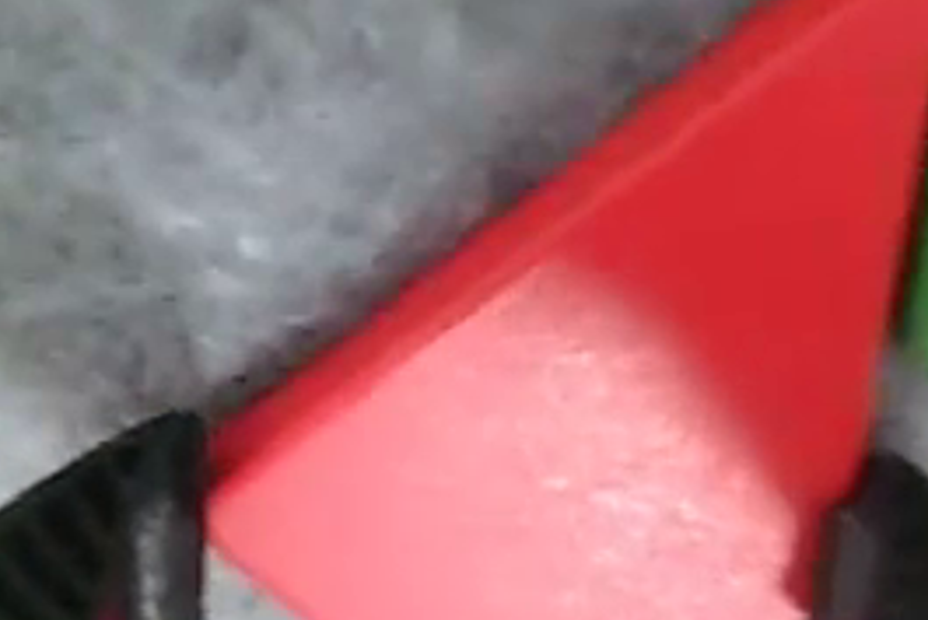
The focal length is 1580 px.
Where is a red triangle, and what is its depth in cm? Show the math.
Location: (625, 432)
Endpoints: (366, 325), (866, 434)
Apparent size = √((866 - 366)² + (434 - 325)²) = 512 px
Physical size ≈ 3.4 cm
Distance from the camera = focal length · physical size / apparent size = 1580 · 3.4 / 512 = 10.5 cm
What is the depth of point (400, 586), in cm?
11.4
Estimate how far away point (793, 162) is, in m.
0.097
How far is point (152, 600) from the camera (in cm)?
10.7
